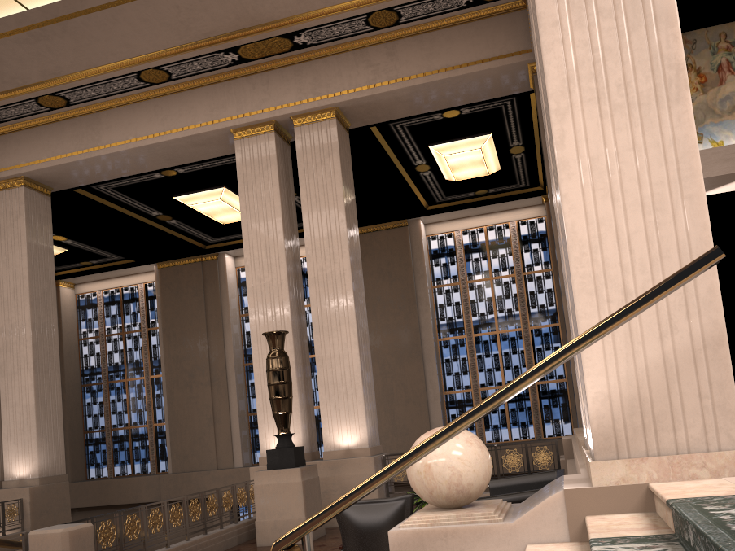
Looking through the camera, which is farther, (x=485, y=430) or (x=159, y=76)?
(x=485, y=430)

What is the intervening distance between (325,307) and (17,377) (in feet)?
18.6

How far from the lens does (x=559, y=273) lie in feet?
33.2

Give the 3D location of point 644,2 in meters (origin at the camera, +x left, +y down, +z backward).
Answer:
(-1.45, -1.42, -3.94)

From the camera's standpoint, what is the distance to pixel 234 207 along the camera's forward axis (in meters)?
15.6

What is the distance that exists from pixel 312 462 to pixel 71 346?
12553mm

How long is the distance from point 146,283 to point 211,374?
11.8 feet

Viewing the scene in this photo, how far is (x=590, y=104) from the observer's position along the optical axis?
392cm

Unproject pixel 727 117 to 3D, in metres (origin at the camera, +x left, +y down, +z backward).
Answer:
(-4.86, -2.11, -9.99)

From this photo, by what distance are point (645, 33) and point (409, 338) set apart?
13748mm

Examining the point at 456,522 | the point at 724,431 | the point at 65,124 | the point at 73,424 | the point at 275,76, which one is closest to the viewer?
the point at 724,431

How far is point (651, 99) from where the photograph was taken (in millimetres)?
3837

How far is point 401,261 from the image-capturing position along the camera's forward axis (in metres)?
17.8

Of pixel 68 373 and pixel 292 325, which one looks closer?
pixel 292 325

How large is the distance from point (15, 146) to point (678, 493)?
12.8 m

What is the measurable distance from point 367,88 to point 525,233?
308 inches

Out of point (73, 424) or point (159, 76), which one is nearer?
point (159, 76)

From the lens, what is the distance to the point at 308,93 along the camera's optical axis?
11.5 meters

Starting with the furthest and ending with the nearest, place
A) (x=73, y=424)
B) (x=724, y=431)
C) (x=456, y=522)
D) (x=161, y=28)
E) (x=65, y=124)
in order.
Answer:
(x=73, y=424), (x=65, y=124), (x=161, y=28), (x=456, y=522), (x=724, y=431)

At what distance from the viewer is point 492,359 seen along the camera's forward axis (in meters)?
17.4

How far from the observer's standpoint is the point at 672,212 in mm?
3714

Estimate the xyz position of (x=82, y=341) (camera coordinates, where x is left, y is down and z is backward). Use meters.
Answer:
(8.21, 1.90, -20.56)

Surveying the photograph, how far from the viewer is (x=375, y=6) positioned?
10.5 m
